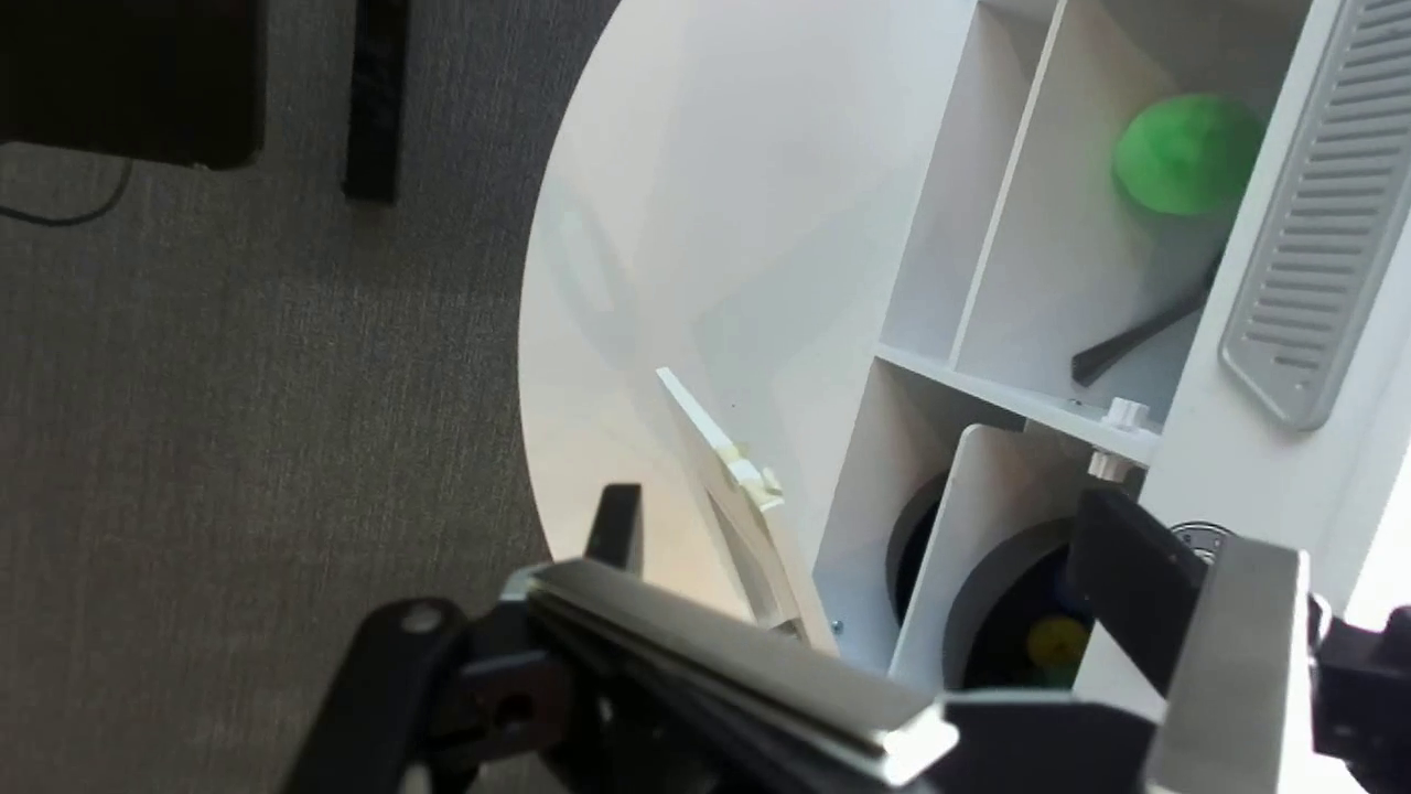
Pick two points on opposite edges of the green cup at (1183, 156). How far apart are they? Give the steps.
True size ≈ 6.5 cm
Opposite edges: (1166, 214), (1203, 93)
Apparent size = √((1203 - 1166)² + (214 - 93)²) = 127 px
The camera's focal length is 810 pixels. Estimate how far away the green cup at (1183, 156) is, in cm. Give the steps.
Depth = focal length · true size / apparent size = 810 · 6.5 / 127 = 41.5 cm
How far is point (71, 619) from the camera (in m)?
1.289
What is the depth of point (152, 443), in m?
1.245
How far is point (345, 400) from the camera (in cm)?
128.4
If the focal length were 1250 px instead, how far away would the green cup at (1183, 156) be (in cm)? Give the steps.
Depth = focal length · true size / apparent size = 1250 · 6.5 / 127 = 64.0 cm
